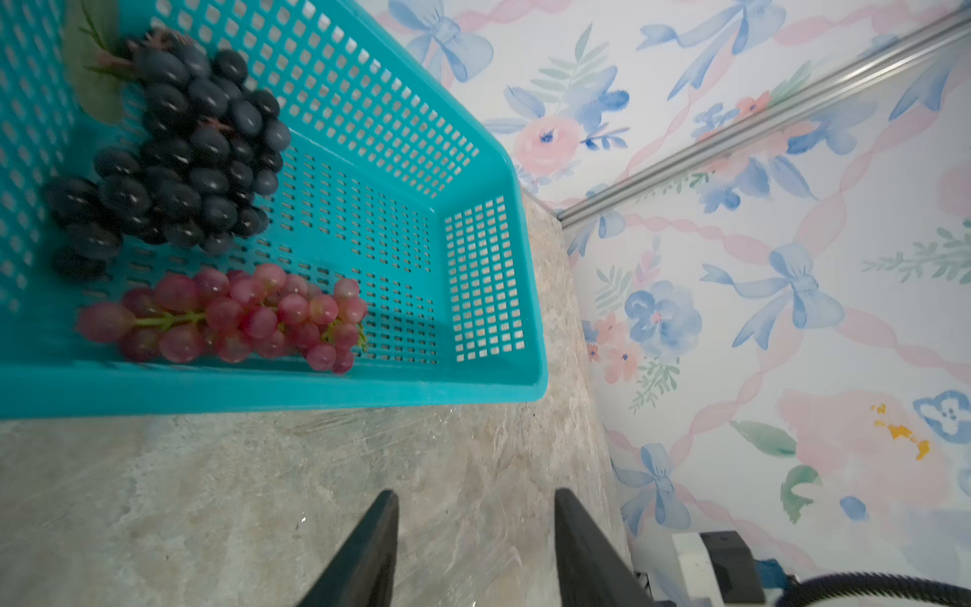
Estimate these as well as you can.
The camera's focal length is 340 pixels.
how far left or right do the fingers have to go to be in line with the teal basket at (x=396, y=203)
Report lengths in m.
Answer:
0.089 to the left
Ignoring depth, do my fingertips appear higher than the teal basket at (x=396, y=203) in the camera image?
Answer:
no
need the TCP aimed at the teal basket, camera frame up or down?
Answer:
up
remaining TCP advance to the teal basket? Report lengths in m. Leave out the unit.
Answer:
0.316
